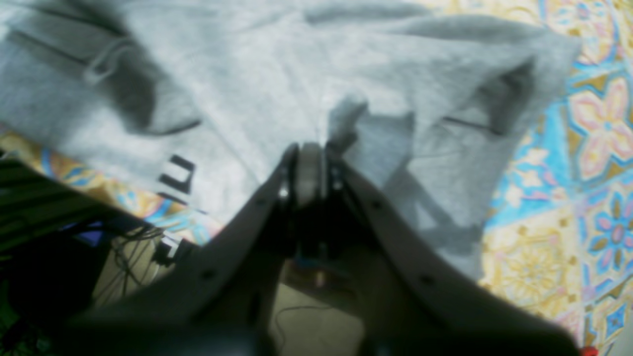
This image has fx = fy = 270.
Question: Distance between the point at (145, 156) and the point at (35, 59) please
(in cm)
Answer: 9.4 cm

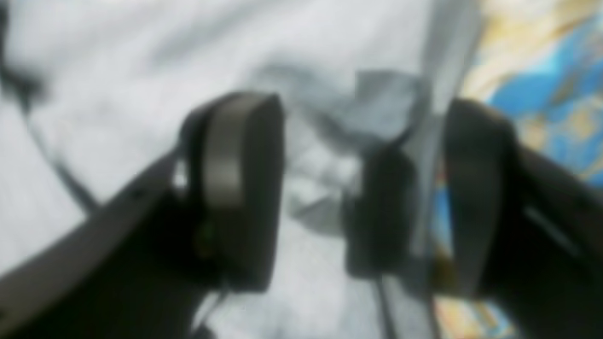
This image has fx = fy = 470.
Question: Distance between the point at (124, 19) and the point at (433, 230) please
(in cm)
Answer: 15.6 cm

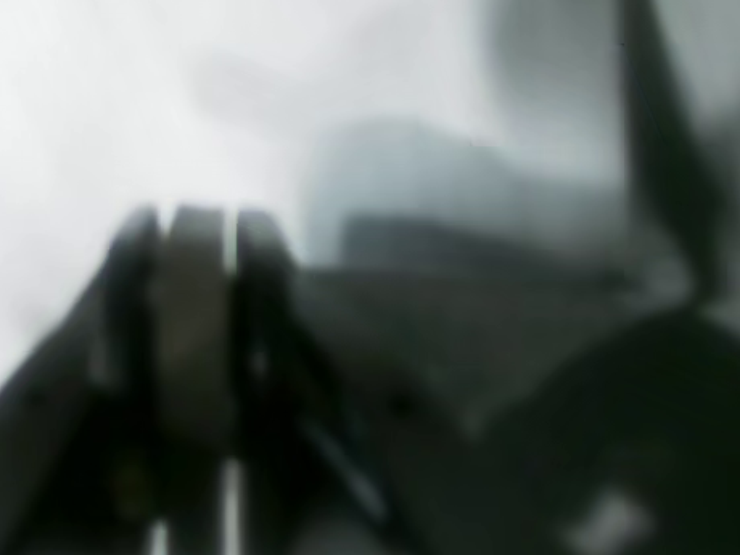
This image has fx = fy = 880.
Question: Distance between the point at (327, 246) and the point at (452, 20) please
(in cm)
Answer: 4.7 cm

